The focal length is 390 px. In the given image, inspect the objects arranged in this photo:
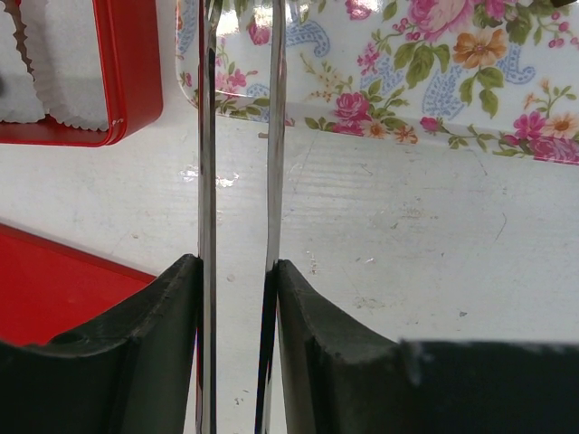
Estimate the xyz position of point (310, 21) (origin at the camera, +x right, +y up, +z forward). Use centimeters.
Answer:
(1.1, 10.5, 21.2)

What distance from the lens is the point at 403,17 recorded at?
8.22 inches

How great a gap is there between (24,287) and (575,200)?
0.40 m

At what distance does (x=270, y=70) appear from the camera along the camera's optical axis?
0.21 m

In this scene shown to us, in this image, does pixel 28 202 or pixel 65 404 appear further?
pixel 28 202

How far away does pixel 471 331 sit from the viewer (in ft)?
0.96

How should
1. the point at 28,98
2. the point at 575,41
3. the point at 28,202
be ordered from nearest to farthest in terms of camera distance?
the point at 575,41, the point at 28,98, the point at 28,202

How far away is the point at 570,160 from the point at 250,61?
181 millimetres

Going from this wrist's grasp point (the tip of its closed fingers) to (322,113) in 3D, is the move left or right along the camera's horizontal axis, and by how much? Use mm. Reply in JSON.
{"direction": "right", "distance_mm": 38}

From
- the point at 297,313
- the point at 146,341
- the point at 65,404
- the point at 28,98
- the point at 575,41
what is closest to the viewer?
the point at 65,404

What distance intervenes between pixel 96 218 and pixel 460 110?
0.25 m

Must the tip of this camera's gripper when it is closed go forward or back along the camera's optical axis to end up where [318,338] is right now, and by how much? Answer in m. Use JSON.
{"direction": "back", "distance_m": 0.073}

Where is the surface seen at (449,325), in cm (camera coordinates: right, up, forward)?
(11.4, -7.9, 29.3)

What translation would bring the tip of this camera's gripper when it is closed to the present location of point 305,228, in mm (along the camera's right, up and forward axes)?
(30, 11, 120)

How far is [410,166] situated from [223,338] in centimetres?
19.4

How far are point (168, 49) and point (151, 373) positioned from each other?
0.20 m

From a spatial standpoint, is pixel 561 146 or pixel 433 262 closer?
pixel 561 146

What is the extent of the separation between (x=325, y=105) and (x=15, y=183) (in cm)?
22.8

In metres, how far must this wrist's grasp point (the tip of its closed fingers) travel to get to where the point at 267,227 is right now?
0.12

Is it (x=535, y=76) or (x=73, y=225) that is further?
(x=73, y=225)

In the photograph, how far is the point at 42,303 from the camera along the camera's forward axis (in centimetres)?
31.0

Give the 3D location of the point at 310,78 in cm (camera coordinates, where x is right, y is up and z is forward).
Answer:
(1.1, 7.8, 22.4)

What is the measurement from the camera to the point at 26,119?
0.23m

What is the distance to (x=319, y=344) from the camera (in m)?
0.07

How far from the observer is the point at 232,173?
255 millimetres

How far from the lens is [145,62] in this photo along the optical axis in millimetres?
205

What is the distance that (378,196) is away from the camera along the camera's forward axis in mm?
255
